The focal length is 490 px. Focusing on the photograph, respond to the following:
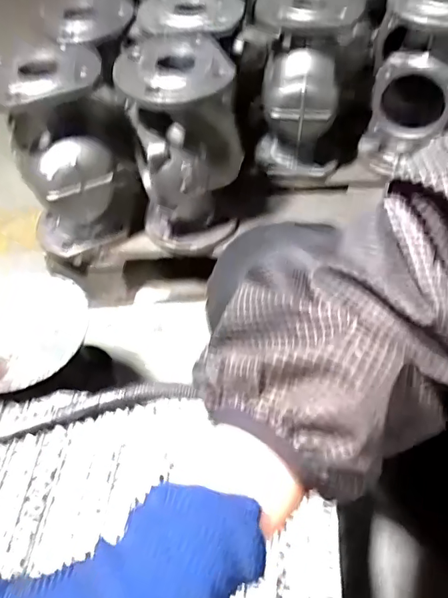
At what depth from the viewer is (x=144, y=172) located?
78.0cm

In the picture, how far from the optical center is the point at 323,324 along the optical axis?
20.2cm

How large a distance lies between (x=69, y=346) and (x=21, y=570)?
226 mm

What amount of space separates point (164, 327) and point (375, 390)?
718mm

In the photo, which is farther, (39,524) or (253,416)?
(39,524)

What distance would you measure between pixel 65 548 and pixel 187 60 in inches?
23.40

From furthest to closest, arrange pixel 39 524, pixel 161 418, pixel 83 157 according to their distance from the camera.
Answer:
pixel 83 157 > pixel 161 418 > pixel 39 524

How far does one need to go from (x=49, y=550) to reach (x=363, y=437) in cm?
41.1

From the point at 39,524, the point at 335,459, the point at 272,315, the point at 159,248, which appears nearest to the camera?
the point at 335,459

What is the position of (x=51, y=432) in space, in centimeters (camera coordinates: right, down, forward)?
(-19.3, 14.9, 54.6)

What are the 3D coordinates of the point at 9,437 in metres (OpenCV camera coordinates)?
(-0.237, 0.153, 0.540)

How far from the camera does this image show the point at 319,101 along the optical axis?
0.782 meters

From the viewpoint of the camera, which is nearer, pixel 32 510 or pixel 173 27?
pixel 32 510

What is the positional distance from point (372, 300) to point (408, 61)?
0.718 meters

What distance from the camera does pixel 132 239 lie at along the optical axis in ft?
2.711

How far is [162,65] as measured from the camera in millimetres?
617

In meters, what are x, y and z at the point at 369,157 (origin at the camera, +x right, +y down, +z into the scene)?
(0.283, -0.276, 0.958)

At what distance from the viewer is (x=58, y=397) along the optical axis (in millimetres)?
566

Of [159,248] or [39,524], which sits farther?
[159,248]

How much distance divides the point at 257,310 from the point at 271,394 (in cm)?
3.7

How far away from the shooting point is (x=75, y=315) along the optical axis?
23.47 inches

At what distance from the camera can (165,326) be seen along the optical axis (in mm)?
881

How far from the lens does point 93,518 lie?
488mm
